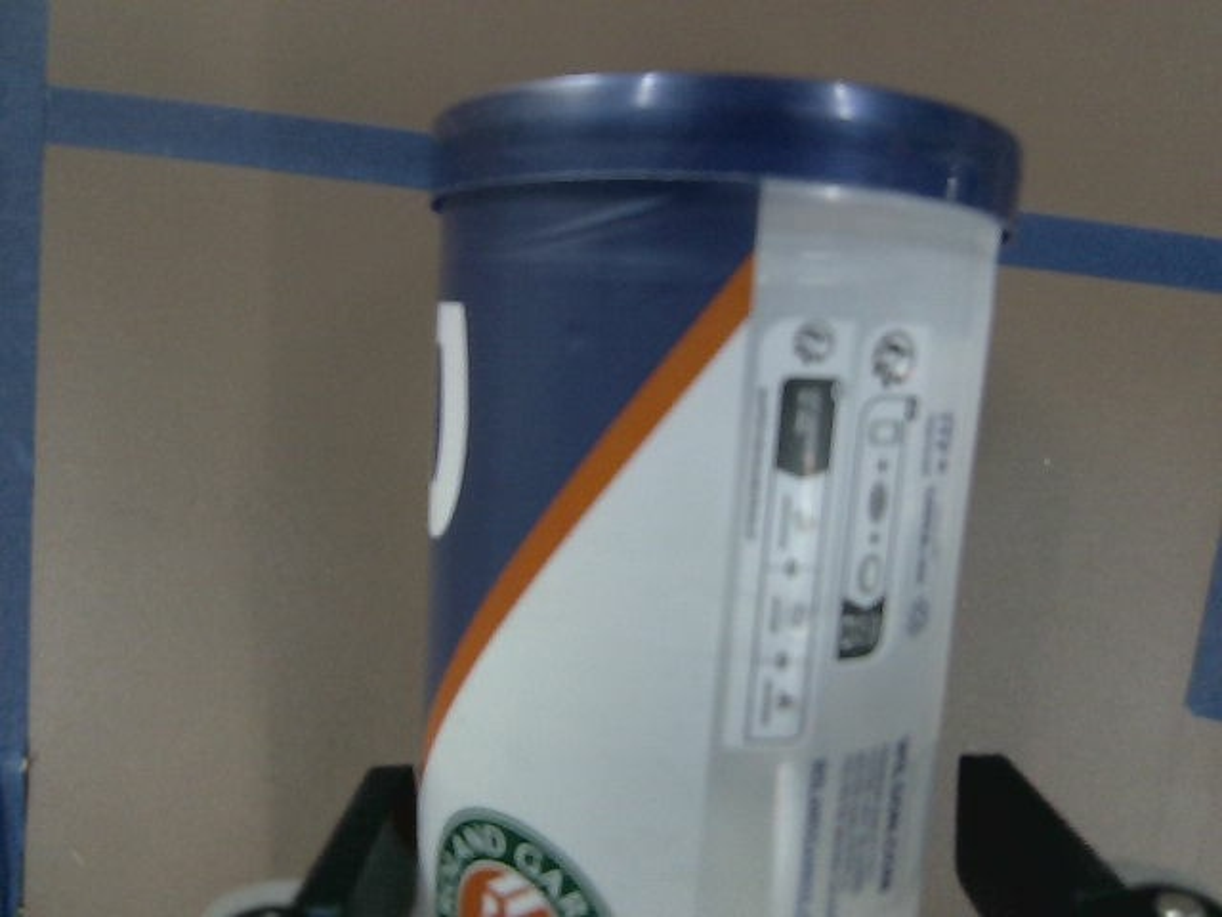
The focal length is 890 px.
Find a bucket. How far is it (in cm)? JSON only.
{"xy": [726, 421], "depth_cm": 9.0}
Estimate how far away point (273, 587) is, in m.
0.17
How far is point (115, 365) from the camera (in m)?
0.16
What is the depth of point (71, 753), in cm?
17.2
